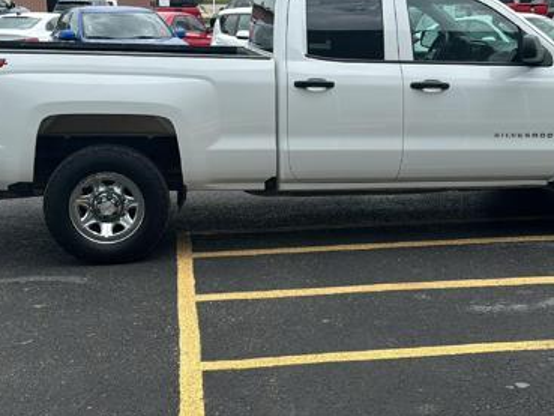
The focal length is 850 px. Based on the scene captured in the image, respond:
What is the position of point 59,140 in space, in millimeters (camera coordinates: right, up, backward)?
(-1525, 475, -5965)

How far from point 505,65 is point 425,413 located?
3124 millimetres

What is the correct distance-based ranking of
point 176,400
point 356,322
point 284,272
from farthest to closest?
point 284,272
point 356,322
point 176,400

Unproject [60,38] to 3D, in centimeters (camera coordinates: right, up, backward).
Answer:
(-351, 275, -1376)

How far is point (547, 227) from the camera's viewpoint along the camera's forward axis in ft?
23.0

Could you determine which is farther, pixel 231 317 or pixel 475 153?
pixel 475 153

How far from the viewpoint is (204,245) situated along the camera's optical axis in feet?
21.5

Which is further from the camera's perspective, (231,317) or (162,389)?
(231,317)

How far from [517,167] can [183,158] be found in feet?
8.08

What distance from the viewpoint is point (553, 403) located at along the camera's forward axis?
12.9 ft

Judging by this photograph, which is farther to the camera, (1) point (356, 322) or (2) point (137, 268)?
(2) point (137, 268)

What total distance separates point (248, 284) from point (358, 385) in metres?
1.64

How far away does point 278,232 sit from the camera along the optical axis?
692 cm

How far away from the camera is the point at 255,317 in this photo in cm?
505

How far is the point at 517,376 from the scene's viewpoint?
4.22 metres

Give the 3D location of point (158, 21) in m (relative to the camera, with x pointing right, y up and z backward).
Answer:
(-2.10, 3.30, -14.94)

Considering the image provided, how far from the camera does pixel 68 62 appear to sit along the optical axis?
221 inches

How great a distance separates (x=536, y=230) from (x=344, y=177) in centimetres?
189

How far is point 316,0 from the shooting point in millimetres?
6014

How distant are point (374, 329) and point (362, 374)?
1.96 ft

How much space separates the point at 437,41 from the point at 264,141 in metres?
1.47

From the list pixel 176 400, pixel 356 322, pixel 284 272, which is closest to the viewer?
pixel 176 400

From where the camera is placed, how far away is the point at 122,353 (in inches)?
179
